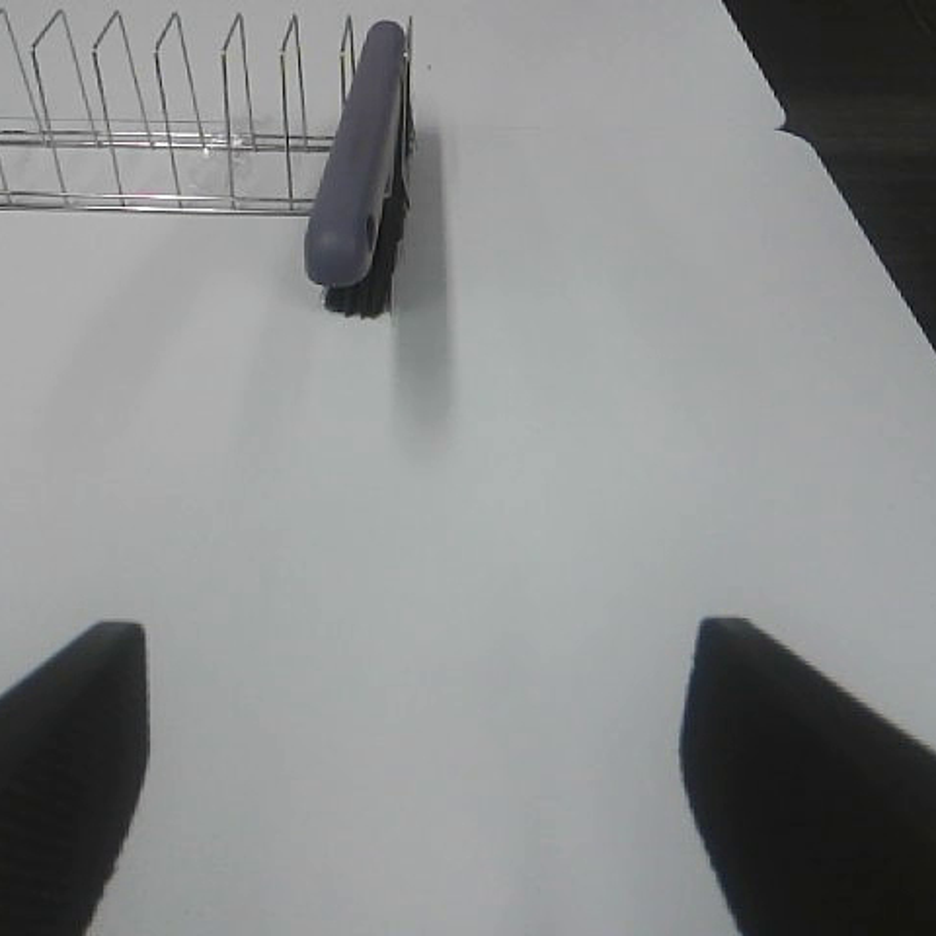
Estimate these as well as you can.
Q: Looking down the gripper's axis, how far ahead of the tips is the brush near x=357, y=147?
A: I'd say 415 millimeters.
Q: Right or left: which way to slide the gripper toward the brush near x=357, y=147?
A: For the brush near x=357, y=147, it's left.
